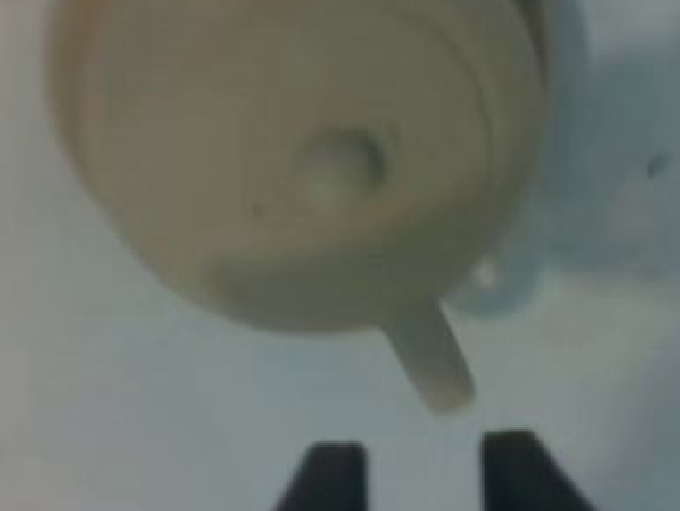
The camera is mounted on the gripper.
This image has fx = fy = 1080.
Camera-wise, point (234, 238) or point (111, 417), which is closer?
=> Of point (234, 238) and point (111, 417), the camera is closer to point (234, 238).
Find the depth of point (18, 147).
=> Along the camera's viewing axis, point (18, 147) is 10 inches out.
Please report the distance between the lens and the teapot seen at (306, 118).
=> The camera depth at the teapot seen at (306, 118) is 7 inches.
